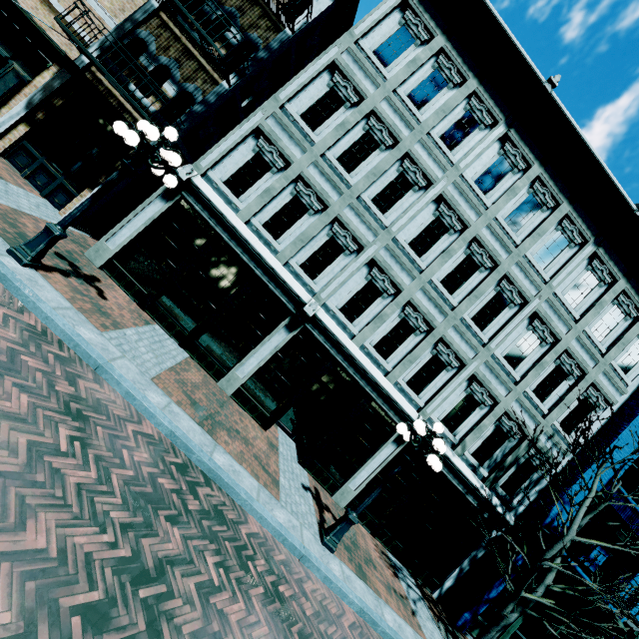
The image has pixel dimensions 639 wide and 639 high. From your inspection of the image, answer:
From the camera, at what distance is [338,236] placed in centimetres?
970

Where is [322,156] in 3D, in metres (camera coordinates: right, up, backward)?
(0.11, 4.91, -9.61)

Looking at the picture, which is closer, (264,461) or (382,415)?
(264,461)

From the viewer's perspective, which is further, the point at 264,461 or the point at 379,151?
the point at 379,151

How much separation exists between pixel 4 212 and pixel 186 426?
6.07 meters

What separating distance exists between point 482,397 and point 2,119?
54.7ft

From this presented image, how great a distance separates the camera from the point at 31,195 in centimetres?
883

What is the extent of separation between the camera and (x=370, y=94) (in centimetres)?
954

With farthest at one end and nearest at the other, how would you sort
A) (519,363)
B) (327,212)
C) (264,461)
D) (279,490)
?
(519,363)
(327,212)
(264,461)
(279,490)

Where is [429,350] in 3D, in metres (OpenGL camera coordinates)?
(3.57, -1.02, -10.35)

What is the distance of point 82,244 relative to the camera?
922 centimetres

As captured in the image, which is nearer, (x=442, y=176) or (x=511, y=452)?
(x=442, y=176)

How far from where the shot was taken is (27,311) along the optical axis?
5.11m

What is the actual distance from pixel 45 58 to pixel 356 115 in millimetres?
9020

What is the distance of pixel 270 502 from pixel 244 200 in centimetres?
782

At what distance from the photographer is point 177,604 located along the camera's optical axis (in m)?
3.39

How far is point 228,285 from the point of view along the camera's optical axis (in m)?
9.36

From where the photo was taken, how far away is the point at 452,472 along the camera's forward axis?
10367 mm

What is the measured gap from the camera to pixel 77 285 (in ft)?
22.8

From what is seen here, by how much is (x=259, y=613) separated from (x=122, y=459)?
272cm

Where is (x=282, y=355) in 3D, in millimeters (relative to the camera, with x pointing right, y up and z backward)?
(-1125, -1095, -9602)

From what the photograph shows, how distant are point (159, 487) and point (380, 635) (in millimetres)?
5453

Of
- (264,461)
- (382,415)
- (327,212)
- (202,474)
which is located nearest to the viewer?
(202,474)
